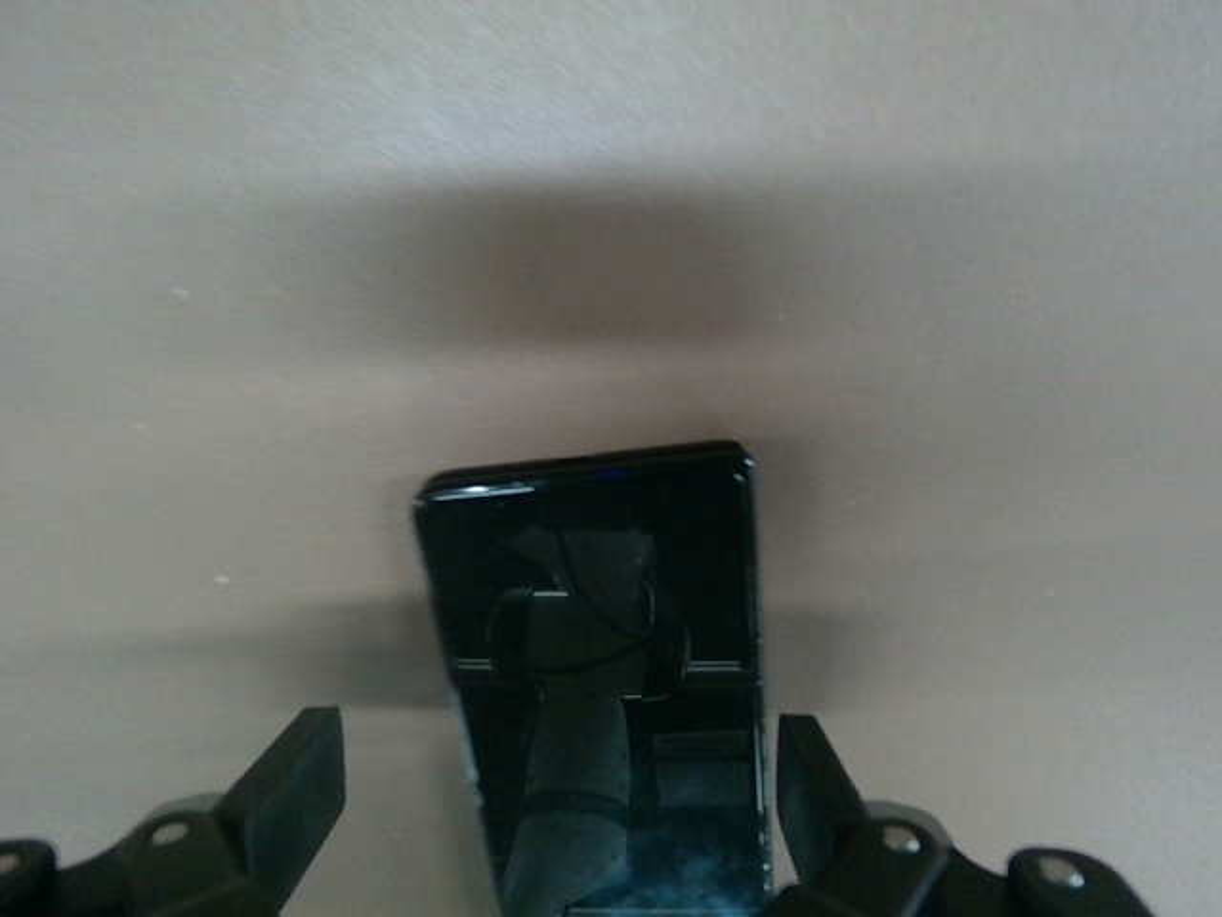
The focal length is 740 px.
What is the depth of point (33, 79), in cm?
12.9
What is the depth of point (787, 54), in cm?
13.0
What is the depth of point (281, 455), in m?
0.155
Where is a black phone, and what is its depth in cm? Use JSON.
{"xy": [592, 581], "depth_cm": 15.5}
